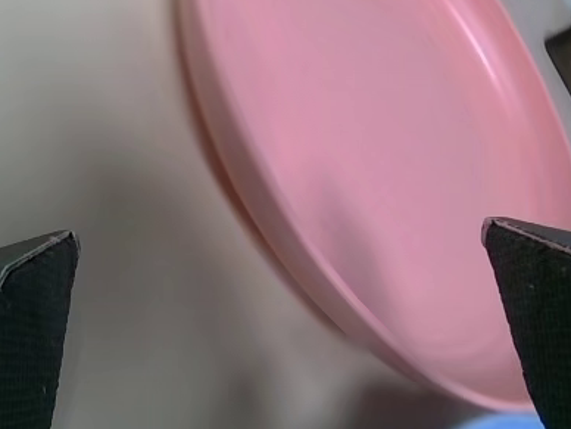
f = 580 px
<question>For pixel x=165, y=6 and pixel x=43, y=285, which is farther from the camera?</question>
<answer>pixel x=165, y=6</answer>
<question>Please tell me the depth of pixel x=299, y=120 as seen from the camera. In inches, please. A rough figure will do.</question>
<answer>approximately 7 in</answer>
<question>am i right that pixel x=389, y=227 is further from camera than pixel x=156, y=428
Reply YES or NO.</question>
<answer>YES</answer>
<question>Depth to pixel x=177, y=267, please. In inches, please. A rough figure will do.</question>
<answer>approximately 5 in</answer>
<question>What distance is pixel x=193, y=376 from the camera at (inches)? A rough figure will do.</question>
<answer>approximately 5 in</answer>
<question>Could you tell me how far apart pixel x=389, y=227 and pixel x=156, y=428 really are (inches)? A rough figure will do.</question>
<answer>approximately 4 in</answer>
